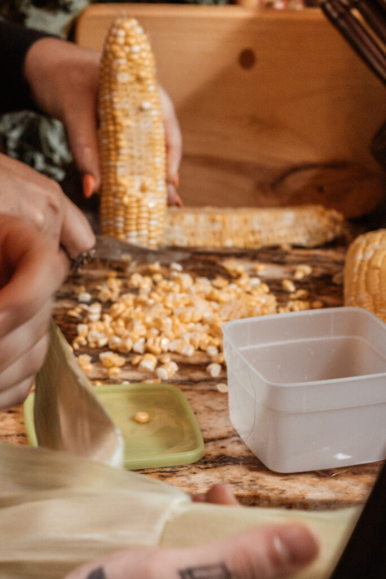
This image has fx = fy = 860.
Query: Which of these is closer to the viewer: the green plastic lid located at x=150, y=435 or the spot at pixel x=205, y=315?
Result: The green plastic lid located at x=150, y=435
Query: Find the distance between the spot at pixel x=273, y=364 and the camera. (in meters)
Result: 0.541 m
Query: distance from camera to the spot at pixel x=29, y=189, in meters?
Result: 0.576 m
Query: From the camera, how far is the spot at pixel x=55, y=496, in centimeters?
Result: 36.8 cm
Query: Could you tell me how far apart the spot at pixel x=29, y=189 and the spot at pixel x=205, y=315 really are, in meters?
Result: 0.171 m
